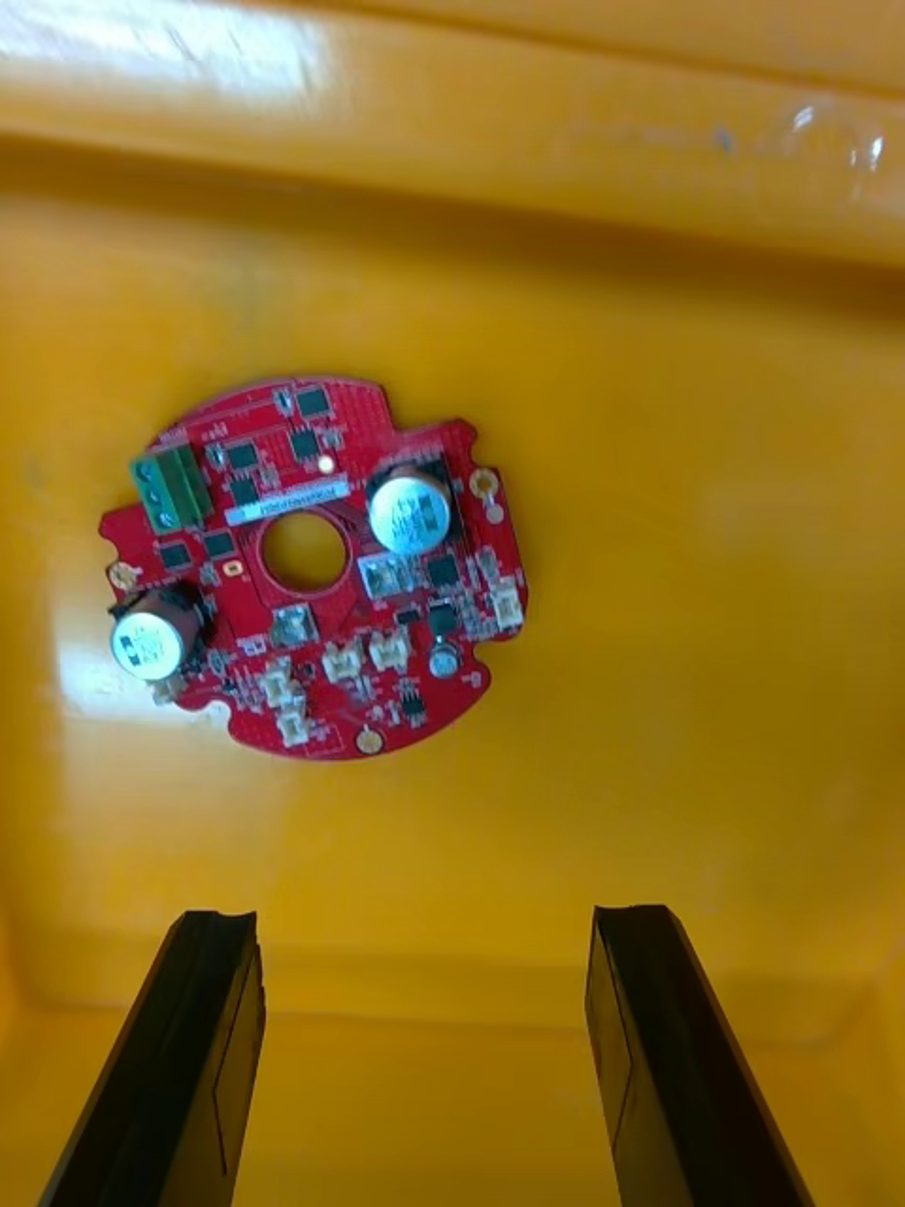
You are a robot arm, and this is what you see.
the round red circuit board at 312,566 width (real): 9.1 centimeters
